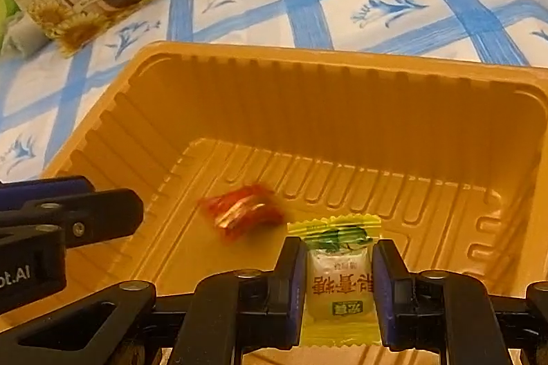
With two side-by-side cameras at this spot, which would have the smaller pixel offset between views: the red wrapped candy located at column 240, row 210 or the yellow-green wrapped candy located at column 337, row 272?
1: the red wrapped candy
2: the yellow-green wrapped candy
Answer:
1
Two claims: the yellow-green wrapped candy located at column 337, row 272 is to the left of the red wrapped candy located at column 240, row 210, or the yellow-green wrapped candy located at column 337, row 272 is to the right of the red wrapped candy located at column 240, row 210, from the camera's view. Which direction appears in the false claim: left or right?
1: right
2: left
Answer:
2
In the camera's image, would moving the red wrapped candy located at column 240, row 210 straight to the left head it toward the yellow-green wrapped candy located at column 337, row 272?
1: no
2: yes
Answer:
1
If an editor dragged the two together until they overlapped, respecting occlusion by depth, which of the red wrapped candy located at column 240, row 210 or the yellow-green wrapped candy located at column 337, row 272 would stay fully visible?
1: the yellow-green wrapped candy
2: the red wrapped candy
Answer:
1
